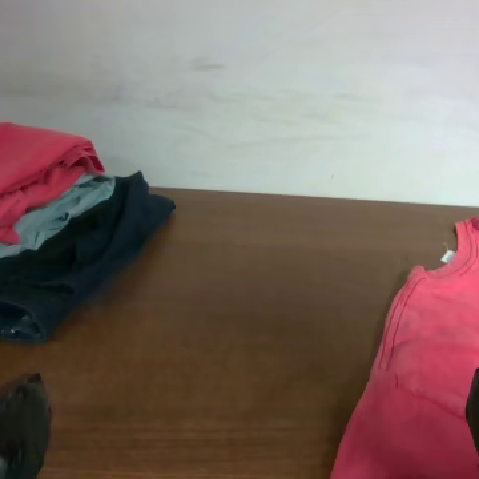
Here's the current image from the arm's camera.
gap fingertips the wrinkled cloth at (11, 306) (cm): 31
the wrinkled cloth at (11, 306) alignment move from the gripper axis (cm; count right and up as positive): [-20, -12]
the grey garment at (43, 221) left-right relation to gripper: left
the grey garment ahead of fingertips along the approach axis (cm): 30
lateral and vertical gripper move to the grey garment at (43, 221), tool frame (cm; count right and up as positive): [-20, -9]
